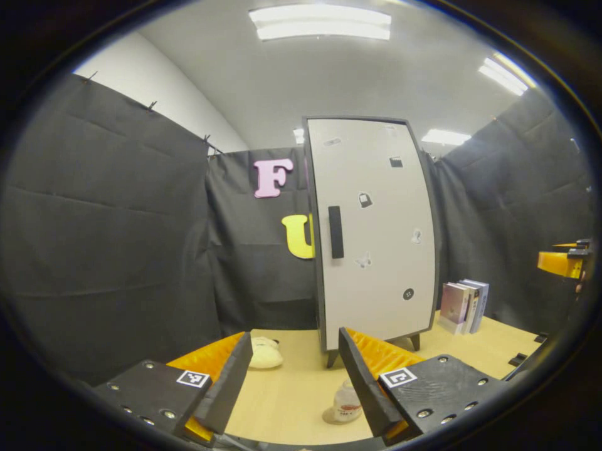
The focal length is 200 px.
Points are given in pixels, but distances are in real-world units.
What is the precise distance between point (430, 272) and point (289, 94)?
2.867 m

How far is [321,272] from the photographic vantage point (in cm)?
54.4

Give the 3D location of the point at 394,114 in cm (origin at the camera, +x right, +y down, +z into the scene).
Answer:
(143.3, -191.3, 238.1)

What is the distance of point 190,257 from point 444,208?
1.918 metres

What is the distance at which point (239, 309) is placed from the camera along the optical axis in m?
1.122

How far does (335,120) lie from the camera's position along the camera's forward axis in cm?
61.8

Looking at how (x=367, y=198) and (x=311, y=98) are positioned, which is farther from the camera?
(x=311, y=98)

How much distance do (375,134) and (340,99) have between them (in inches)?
96.04

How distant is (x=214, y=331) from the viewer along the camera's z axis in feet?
3.211

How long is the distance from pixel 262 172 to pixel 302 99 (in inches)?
73.29

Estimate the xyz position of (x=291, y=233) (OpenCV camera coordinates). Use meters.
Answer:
(-0.063, 0.058, 1.298)

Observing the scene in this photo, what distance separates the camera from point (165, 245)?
85.1cm

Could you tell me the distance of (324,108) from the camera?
8.376 ft

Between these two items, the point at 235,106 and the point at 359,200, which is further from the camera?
the point at 235,106

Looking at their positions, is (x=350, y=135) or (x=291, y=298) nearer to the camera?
(x=350, y=135)

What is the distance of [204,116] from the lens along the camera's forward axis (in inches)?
77.97

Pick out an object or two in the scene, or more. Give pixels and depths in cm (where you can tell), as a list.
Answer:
- small clear bottle (347, 401)
- dark handle (336, 232): 54.1 cm
- pale plush toy (265, 355): 54.4 cm
- tall pale cabinet (378, 250): 54.5 cm

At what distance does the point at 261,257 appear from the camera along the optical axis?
3.950 feet
